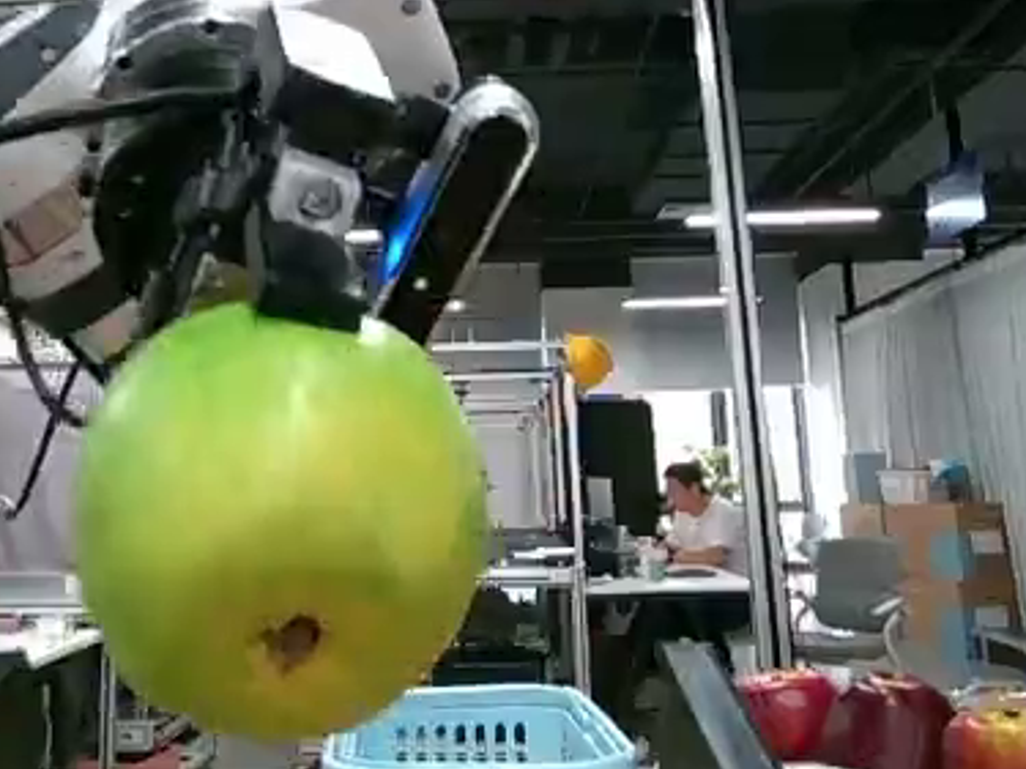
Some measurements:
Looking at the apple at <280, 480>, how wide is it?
83 millimetres
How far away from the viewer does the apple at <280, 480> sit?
198 millimetres
